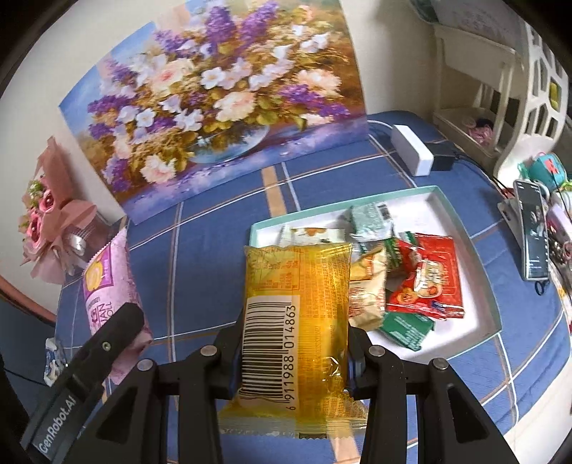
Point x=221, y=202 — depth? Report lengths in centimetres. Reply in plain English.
It's 40.8 cm away.
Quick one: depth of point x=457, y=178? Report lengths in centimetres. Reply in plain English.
Maybe 30.6 cm.
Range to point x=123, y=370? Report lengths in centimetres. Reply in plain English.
Around 9.8 cm.
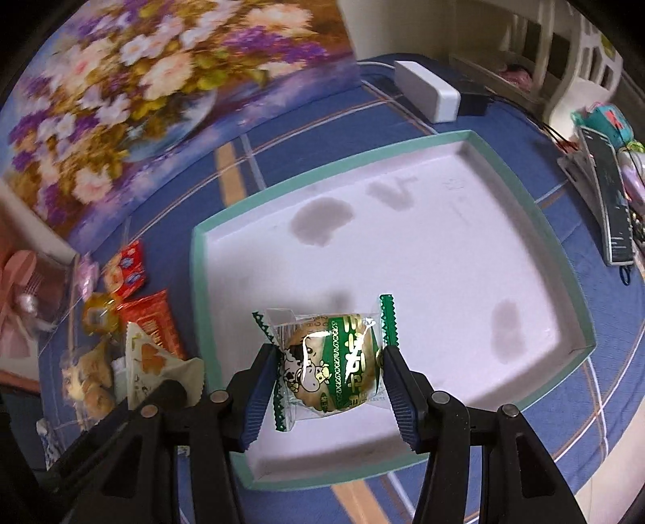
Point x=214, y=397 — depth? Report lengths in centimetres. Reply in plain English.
It's 7.4 cm away.
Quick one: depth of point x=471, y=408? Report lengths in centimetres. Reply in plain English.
Maybe 6.9 cm.
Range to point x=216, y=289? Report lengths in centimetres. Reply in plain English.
Around 21.3 cm.
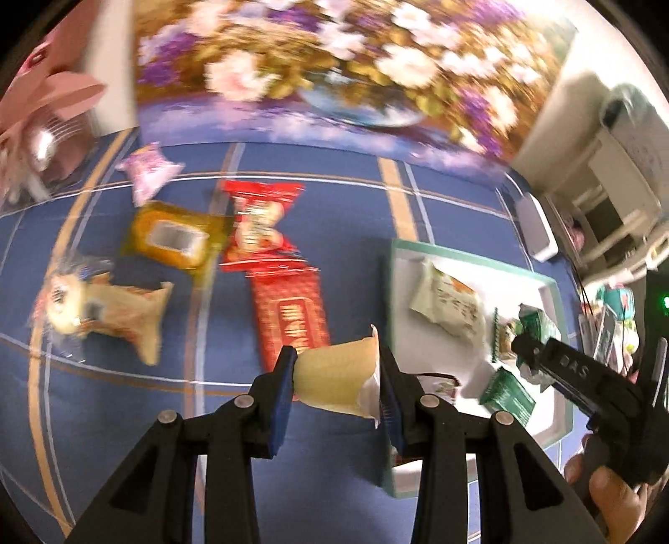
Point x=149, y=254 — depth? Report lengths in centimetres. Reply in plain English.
It's 18.4 cm away.
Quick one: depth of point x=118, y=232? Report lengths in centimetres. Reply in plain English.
Maybe 20.7 cm.
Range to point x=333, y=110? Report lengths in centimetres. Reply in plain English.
Around 27.0 cm.
